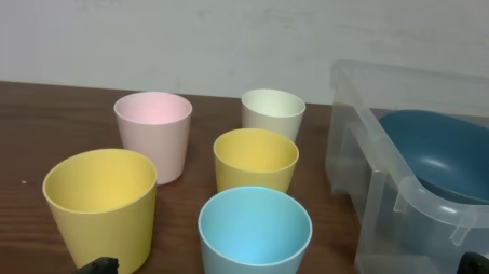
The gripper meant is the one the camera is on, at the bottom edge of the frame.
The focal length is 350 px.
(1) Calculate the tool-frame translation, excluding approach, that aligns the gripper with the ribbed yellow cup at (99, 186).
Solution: Shift 152 millimetres left and 84 millimetres down.
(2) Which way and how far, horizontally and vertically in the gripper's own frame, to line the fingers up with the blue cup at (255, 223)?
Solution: It's 20 millimetres left and 102 millimetres down.
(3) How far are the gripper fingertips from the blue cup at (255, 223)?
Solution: 184 millimetres from the fingertips.
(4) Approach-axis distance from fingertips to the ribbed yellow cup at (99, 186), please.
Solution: 178 millimetres from the fingertips.
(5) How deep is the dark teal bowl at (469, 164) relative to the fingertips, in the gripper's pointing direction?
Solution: Something like 282 millimetres.
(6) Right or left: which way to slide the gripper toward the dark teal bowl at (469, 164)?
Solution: Right, no doubt.
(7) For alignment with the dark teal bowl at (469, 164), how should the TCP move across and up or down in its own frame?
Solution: It's 216 millimetres right and 120 millimetres down.
